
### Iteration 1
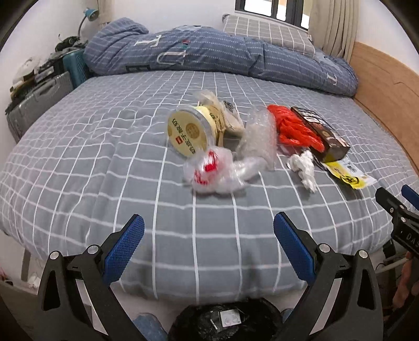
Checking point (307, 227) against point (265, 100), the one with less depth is point (307, 227).
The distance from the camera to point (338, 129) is 40 centimetres.

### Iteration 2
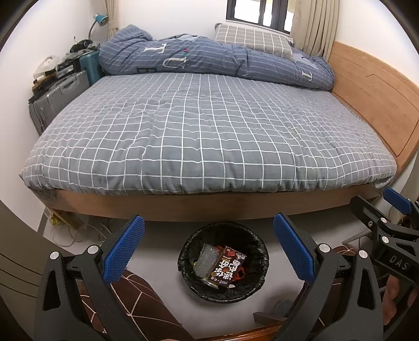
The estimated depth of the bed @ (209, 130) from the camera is 44 centimetres.
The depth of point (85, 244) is 62 centimetres.
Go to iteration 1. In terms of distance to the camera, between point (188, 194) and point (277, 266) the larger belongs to point (188, 194).
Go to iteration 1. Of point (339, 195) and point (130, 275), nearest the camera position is point (130, 275).
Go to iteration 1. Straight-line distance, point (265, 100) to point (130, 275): 56 centimetres.
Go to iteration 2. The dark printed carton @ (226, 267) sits 52 centimetres from the camera.
